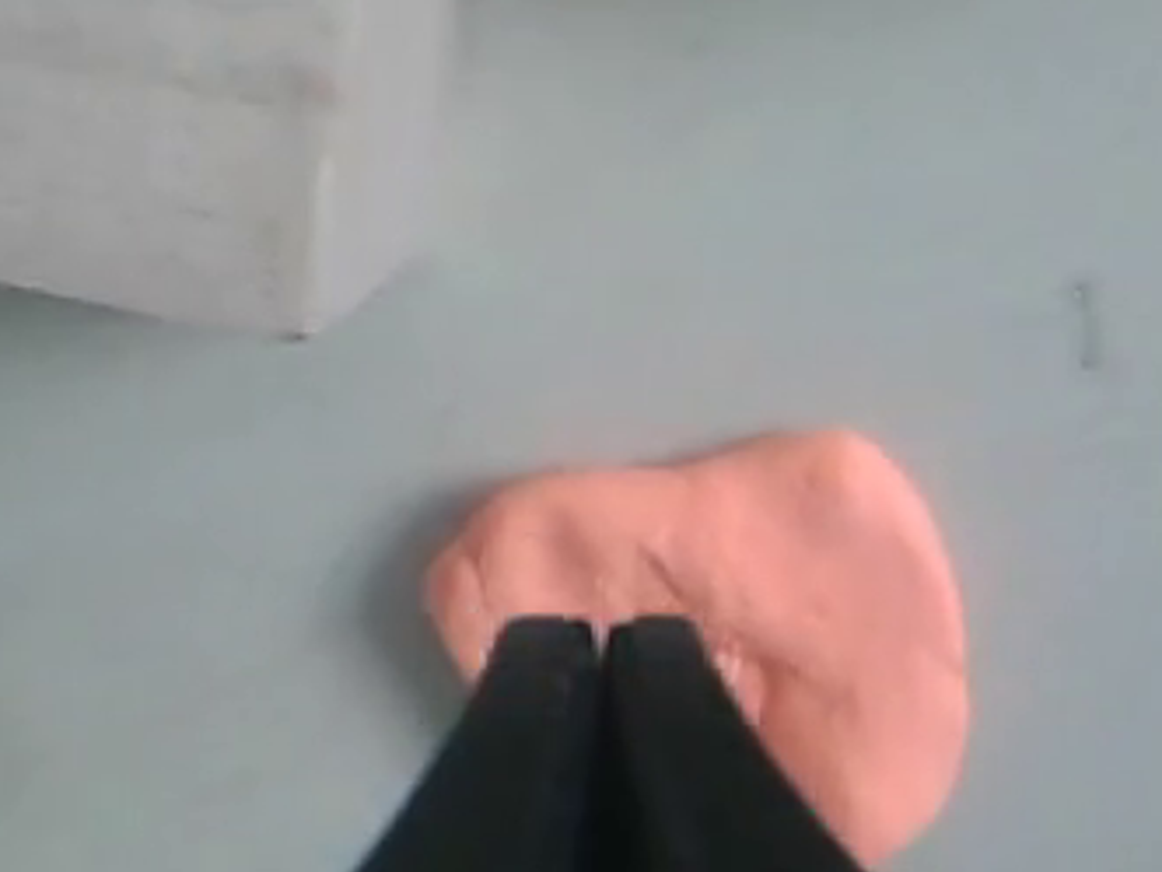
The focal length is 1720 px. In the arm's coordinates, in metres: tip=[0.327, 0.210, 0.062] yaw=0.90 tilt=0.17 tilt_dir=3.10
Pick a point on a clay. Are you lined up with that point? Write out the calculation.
Clay: pixel (796, 544)
Spot straight below the gripper: (662, 377)
Gap right in the picture ≈ 0.017 m
Gap up in the picture ≈ -0.017 m
Picture right, in the arm's axes = (cos(yaw), sin(yaw)) = (cos(0.90), sin(0.90)) = (0.622, 0.783)
Picture up, in the arm's axes = (-sin(yaw), cos(yaw)) = (-0.783, 0.622)
Move = gap right × picture right + gap up × picture up = 0.017 × (0.622, 0.783) + (-0.017) × (-0.783, 0.622) = (0.024, 0.003) m
New position = tip + move = (0.327, 0.210) + (0.024, 0.003) = (0.351, 0.213) m
Distance to move = √(0.024² + 0.003²) = 0.024 m
Lined up (within 0.02 m)? 0.024 ≥ 0.02, so no
